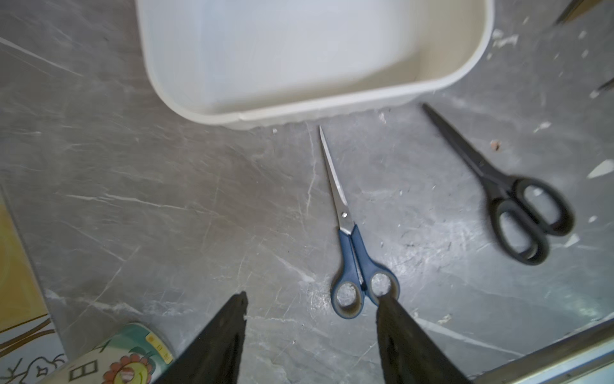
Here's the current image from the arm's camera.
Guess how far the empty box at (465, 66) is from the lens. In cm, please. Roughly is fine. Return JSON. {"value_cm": 15}
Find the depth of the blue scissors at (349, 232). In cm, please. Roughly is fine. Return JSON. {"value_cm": 21}
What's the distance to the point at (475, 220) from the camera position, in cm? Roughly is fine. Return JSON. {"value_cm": 21}
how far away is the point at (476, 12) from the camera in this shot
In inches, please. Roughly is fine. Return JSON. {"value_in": 6}
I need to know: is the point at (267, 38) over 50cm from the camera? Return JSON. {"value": false}
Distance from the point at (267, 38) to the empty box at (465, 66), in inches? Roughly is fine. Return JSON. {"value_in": 7}
